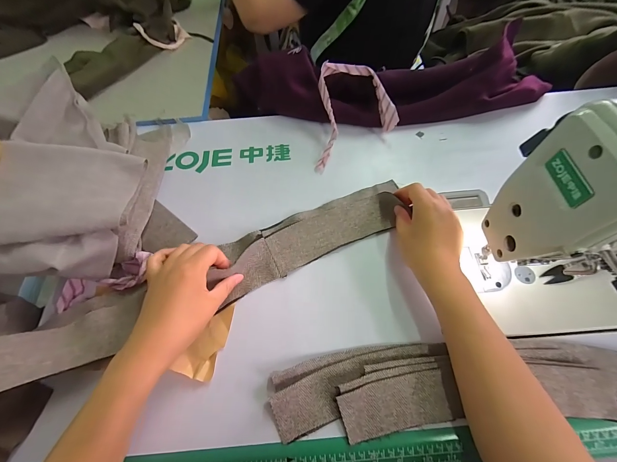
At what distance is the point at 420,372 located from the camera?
0.969 feet

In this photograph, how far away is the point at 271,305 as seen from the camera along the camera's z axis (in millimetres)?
345

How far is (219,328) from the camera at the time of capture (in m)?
0.334

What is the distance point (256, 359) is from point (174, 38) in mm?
722

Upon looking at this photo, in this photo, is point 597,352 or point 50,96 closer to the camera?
point 597,352

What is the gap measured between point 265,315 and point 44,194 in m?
0.309

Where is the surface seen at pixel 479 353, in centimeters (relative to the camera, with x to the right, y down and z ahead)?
(16.8, 12.0, 26.8)

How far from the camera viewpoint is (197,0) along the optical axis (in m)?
0.798

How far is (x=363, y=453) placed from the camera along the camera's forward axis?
0.914ft

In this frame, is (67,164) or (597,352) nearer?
(597,352)

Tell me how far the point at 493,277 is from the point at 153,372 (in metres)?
0.399

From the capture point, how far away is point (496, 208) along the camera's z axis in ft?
0.942

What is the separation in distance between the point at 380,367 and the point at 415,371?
3.7cm

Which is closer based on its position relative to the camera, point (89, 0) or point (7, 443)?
point (7, 443)

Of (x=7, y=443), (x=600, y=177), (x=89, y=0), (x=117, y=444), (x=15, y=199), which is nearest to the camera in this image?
(x=600, y=177)

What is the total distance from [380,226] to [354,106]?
21.6 centimetres

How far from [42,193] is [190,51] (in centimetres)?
44.3

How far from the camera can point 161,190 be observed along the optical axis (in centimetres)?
42.3

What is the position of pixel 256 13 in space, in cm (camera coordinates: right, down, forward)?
(-10.6, -44.8, 56.3)

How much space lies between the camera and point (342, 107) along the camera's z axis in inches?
17.86

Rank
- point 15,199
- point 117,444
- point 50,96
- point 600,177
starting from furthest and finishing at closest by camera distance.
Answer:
1. point 50,96
2. point 15,199
3. point 117,444
4. point 600,177

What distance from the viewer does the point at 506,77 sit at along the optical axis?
47.4 centimetres

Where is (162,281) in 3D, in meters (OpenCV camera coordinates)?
(-0.152, 0.052, 0.284)
